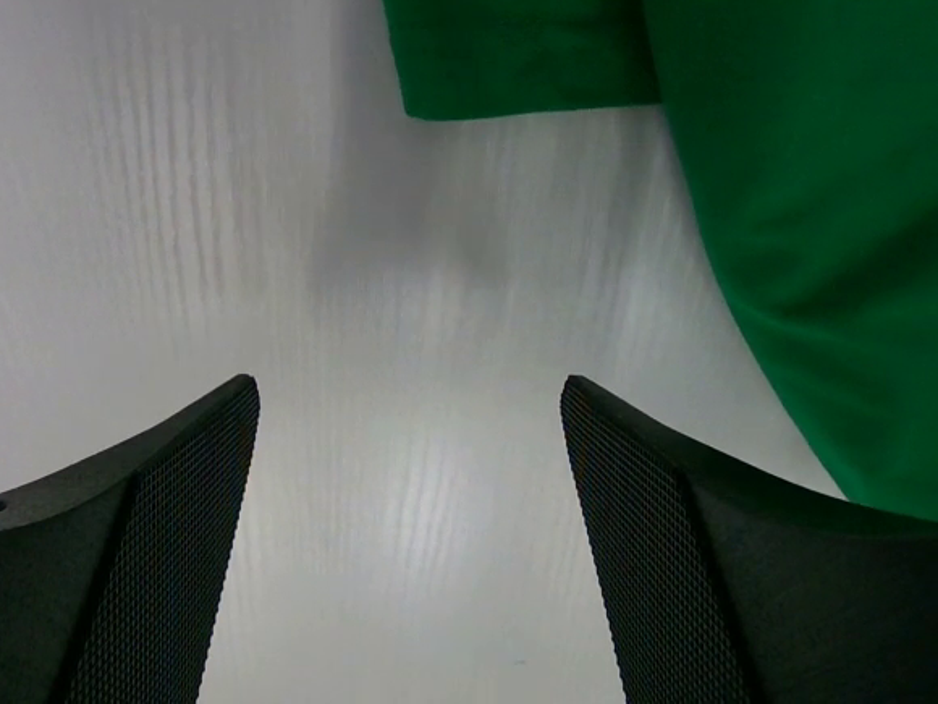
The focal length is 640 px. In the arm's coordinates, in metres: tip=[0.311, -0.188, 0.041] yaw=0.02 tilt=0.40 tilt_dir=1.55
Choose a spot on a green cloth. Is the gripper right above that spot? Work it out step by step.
Green cloth: pixel (793, 39)
Where the gripper would land: (407, 333)
Error right in the picture ≈ 0.076 m
Error up in the picture ≈ 0.078 m
Picture right, in the arm's axes = (cos(yaw), sin(yaw)) = (cos(0.02), sin(0.02)) = (1.000, 0.020)
Picture up, in the arm's axes = (-sin(yaw), cos(yaw)) = (-0.020, 1.000)
Move = error right × picture right + error up × picture up = 0.076 × (1.000, 0.020) + 0.078 × (-0.020, 1.000) = (0.074, 0.080) m
Target = tip + move = (0.311, -0.188) + (0.074, 0.080) = (0.385, -0.108) m
Distance to move = √(0.074² + 0.080²) = 0.109 m
Lined up (within 0.02 m)? 0.109 ≥ 0.02, so no
